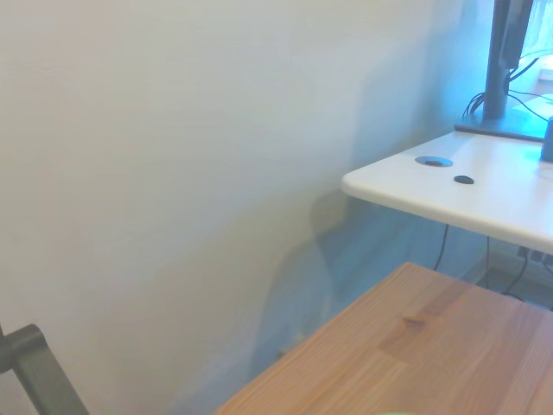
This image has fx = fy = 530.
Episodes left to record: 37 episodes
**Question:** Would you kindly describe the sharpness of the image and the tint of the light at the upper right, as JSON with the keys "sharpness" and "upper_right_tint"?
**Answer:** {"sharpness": "soft", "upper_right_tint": "blue"}

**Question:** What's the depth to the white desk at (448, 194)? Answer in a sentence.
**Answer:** The range from the camera to the white desk at (448, 194) is 79.1 centimetres.

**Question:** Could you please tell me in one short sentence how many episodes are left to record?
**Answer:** There are 37 episodes left to record.

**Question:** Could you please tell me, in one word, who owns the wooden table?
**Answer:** Unknown

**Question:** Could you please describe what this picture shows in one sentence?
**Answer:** A wooden surface sits in front of a white desk with a monitor stand and cables on it, beside a plain pale wall.

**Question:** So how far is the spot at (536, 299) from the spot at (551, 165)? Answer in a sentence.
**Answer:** A straight line from the spot at (536, 299) to the spot at (551, 165) would be 82.6 centimetres long.

